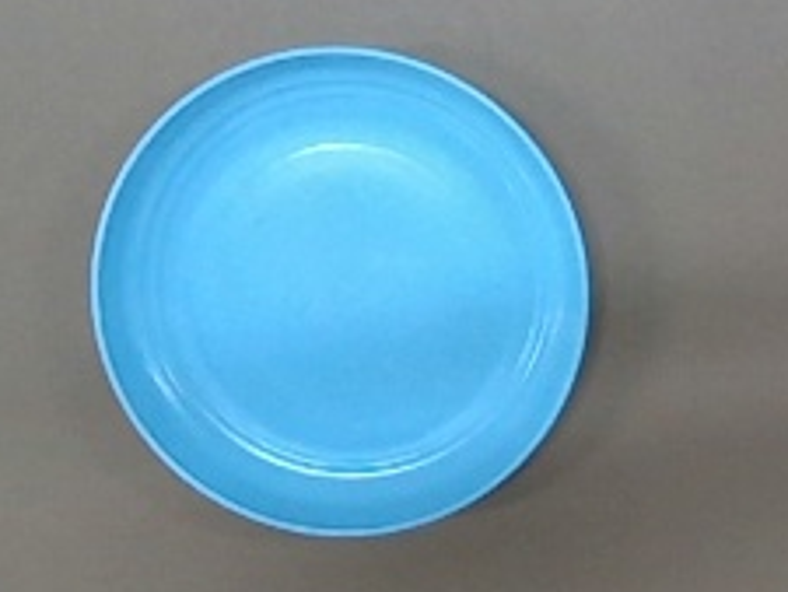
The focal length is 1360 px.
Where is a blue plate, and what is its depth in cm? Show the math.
Position in the image: (337, 246)
Opposite edges: (92, 292), (586, 292)
Apparent span = 586 − 92 = 494 px
True span ≈ 19.7 cm
Distance from the camera = focal length × true span / apparent span = 1360 × 19.7 / 494 = 54.2 cm
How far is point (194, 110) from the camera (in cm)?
53.4
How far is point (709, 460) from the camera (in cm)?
56.9
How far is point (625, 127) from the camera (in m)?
0.552
